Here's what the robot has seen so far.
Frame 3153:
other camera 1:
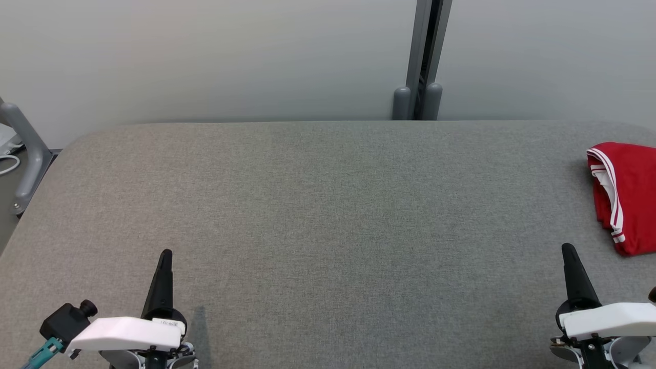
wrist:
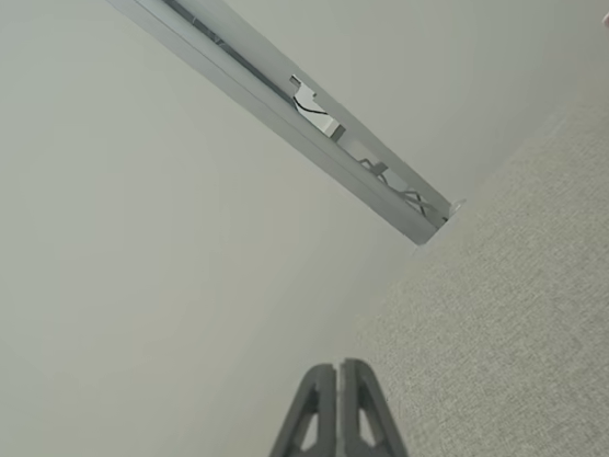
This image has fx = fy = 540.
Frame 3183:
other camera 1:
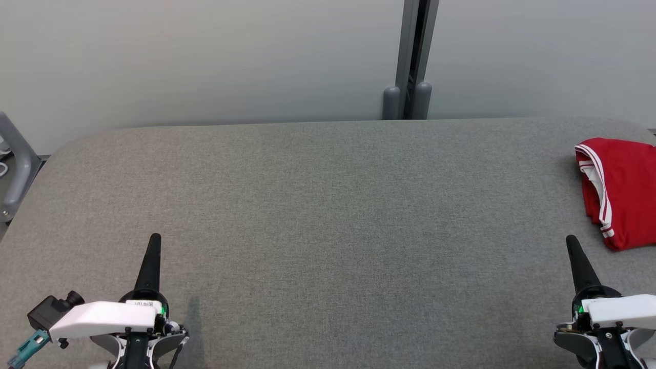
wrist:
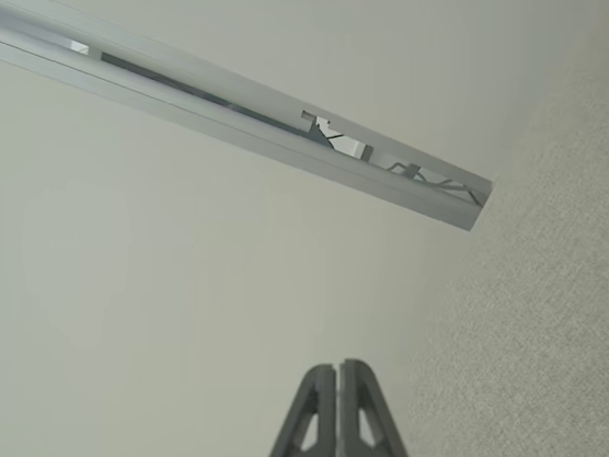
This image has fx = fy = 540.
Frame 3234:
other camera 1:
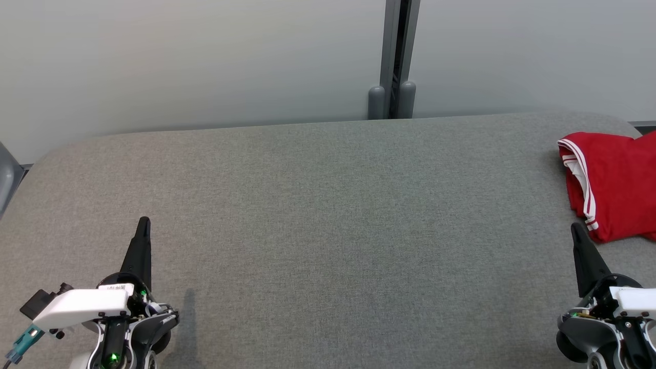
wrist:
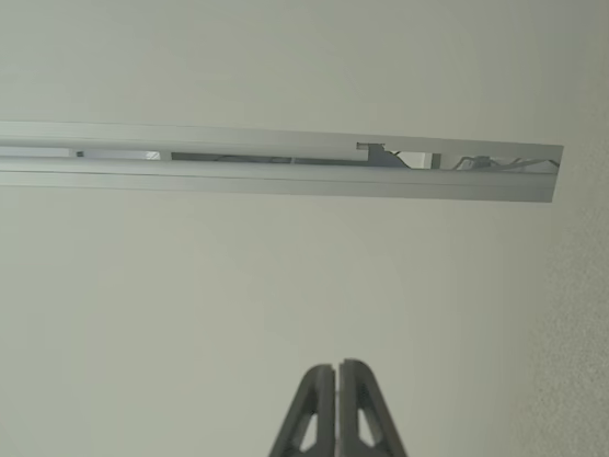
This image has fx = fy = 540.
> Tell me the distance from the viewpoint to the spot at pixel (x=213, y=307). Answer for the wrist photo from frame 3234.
76.4 cm
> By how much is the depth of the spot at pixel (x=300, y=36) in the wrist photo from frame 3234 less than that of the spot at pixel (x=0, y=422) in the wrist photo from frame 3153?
16.0 cm
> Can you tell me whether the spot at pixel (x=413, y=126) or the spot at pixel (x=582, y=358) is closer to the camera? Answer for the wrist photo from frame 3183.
the spot at pixel (x=582, y=358)
